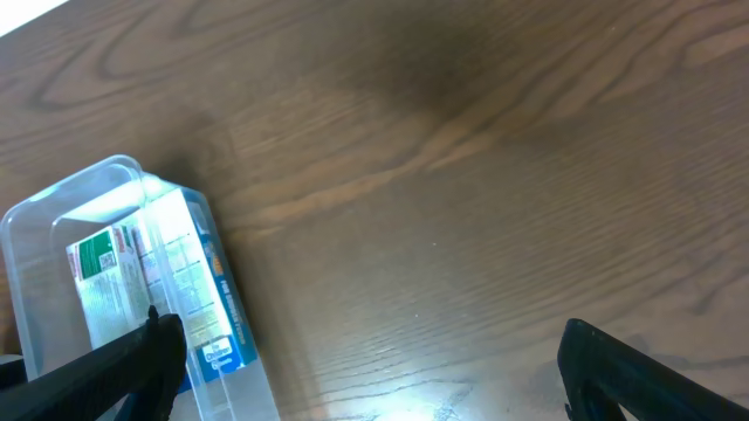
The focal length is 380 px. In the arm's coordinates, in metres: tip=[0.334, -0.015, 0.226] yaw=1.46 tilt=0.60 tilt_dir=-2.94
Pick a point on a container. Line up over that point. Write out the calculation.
Container: pixel (45, 222)
Going straight down, the gripper lands at: (428, 287)
Error right in the picture ≈ -0.310 m
Error up in the picture ≈ 0.051 m
Picture right, in the arm's axes = (cos(yaw), sin(yaw)) = (cos(1.46), sin(1.46)) = (0.111, 0.994)
Picture up, in the arm's axes = (-sin(yaw), cos(yaw)) = (-0.994, 0.111)
Move = error right × picture right + error up × picture up = -0.310 × (0.111, 0.994) + 0.051 × (-0.994, 0.111) = (-0.085, -0.302) m
Target = tip + move = (0.334, -0.015) + (-0.085, -0.302) = (0.249, -0.317) m
Length of the move = √((-0.085)² + (-0.302)²) = 0.314 m
Lined up to begin with (within 0.02 m)? 0.314 ≥ 0.02, so no
